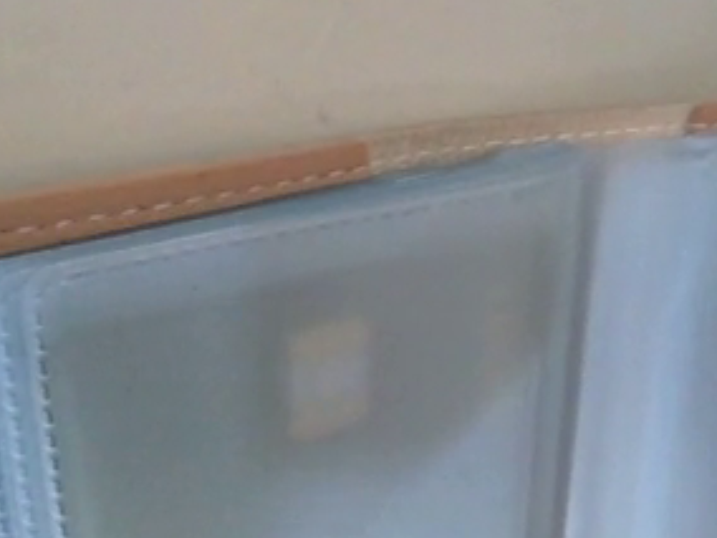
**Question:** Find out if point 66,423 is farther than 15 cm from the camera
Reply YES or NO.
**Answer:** NO

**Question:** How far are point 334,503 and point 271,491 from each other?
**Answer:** Around 0.8 cm

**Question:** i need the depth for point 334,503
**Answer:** Around 9.9 cm

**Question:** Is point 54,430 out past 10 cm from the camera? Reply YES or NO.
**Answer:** NO

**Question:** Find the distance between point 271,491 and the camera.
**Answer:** Around 9.4 cm

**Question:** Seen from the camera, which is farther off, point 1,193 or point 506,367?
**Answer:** Point 506,367

